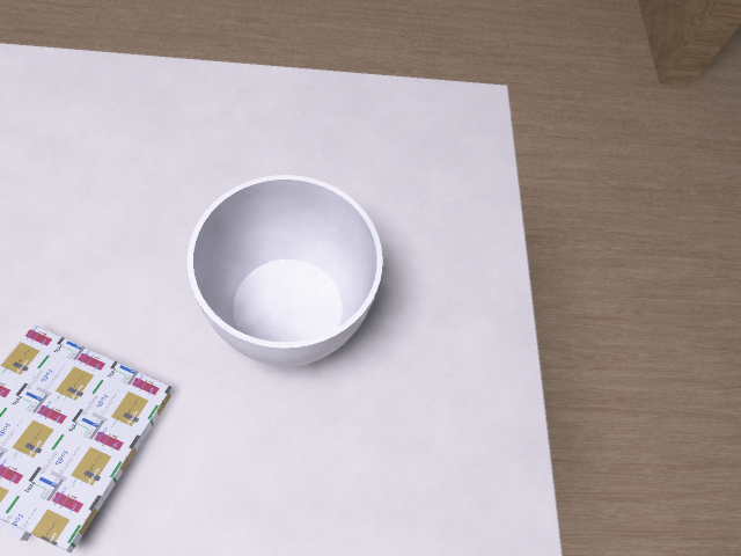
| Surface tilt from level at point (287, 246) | 69 degrees |
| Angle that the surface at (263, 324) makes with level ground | 0 degrees |
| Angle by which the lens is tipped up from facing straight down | 26 degrees |
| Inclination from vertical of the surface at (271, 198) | 4 degrees |
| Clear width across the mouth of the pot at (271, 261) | 15 cm |
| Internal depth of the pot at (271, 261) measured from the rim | 11 cm |
